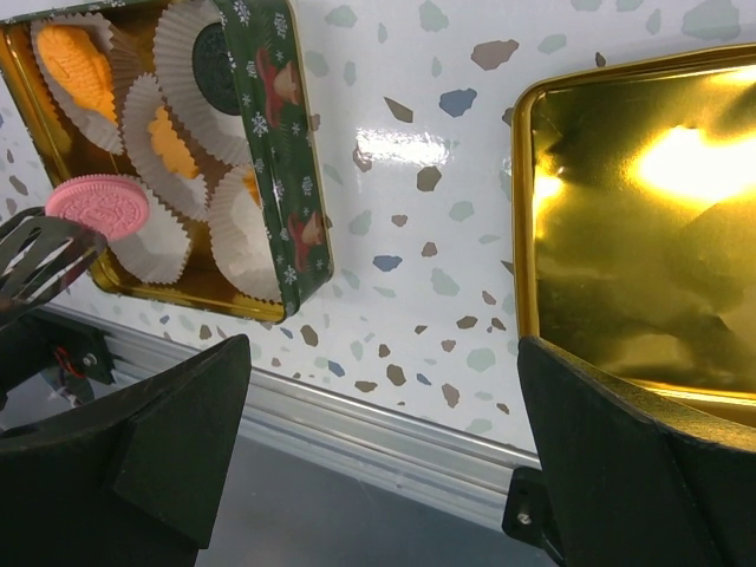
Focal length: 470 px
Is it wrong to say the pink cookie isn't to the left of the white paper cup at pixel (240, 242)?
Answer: yes
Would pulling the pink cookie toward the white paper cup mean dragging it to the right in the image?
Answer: yes
